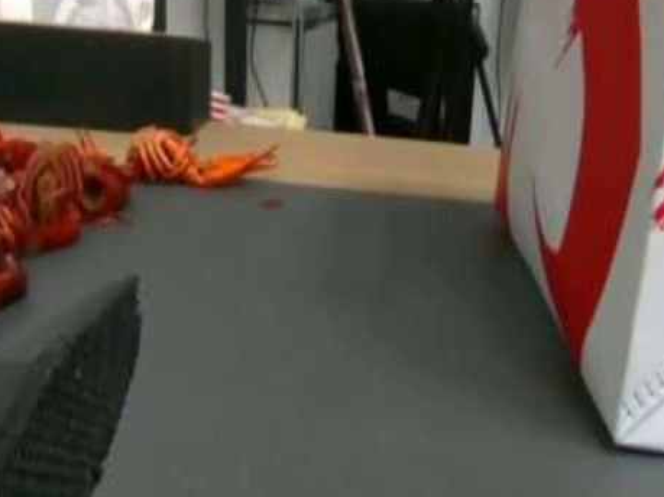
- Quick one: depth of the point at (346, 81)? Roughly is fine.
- Looks like 2.74 metres.
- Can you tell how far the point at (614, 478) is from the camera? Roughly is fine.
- Depth: 0.24 metres.
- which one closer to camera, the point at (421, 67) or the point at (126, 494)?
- The point at (126, 494), by the look of it.
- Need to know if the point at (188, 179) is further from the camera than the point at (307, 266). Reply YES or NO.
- YES
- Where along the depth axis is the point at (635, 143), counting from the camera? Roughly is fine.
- That's 0.25 metres.
